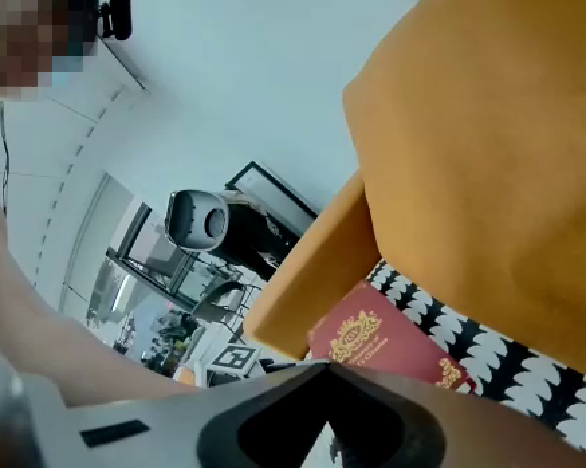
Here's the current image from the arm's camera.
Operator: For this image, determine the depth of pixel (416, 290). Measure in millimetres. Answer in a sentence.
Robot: Relative to the camera, pixel (416, 290) sits at a depth of 290mm.
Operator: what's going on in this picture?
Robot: a gripper is close to a dark red booklet with a gold crest, lying on a black and white patterned fabric by a mustard yellow seat, with a bright room tilted in the background.
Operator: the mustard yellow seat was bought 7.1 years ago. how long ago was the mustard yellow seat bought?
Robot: 7.1 years ago
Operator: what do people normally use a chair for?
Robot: it's for sitting on.
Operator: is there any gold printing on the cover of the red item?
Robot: yes, there is
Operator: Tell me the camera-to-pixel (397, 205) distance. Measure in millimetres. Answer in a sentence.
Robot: Looking through the camera, pixel (397, 205) is about 264mm away.
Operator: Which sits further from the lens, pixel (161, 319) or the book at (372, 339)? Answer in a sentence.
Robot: Between the book at (372, 339) and pixel (161, 319), the more distant from the lens is pixel (161, 319).
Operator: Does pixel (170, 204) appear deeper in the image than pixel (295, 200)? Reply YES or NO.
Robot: NO
